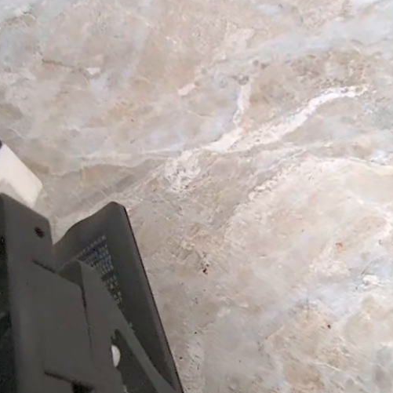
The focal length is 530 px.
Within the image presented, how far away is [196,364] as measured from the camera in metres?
0.221

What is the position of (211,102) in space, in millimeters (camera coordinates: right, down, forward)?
(7, -43, 302)

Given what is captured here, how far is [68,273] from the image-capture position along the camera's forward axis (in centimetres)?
14.0

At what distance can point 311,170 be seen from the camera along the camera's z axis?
0.907ft

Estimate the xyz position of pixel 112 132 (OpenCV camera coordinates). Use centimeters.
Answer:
(-4.5, -2.8, 29.3)

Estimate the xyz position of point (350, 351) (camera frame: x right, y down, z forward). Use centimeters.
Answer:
(6.7, 6.5, 22.3)

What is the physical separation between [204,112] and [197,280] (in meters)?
0.094

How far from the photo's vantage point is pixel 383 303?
0.772 feet

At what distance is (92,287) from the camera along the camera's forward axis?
0.137 m

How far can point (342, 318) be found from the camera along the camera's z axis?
0.760 ft

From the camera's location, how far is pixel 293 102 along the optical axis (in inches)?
11.85

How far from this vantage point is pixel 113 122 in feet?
0.972

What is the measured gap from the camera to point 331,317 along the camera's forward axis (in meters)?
0.232

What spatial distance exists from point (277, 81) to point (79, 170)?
118 millimetres
